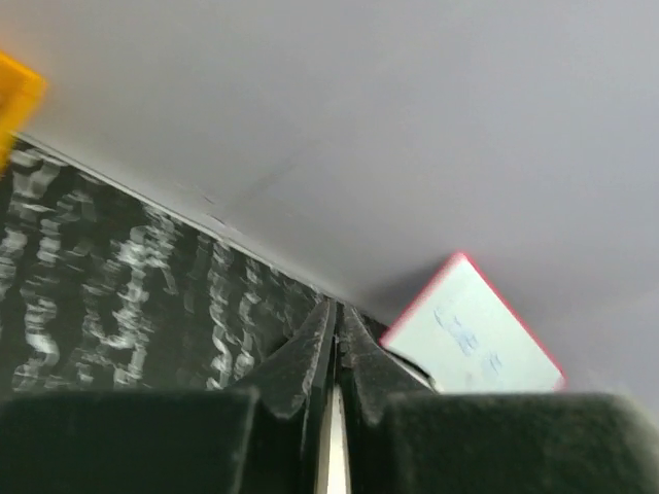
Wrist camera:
**Answer this for the image: the surface at (514,282) closer to the camera than the surface at (486,170)? Write 1 for yes and 0 for no.**
0

**How far is the surface at (91,77) from where the picture was taken (centimeters)?**
~51.0cm

**Which of the two, the surface at (420,226) or the surface at (259,381), is further from the camera?**
the surface at (420,226)

**For this image, determine the depth of the surface at (541,237). Give it in centimeters.**
~81.3cm

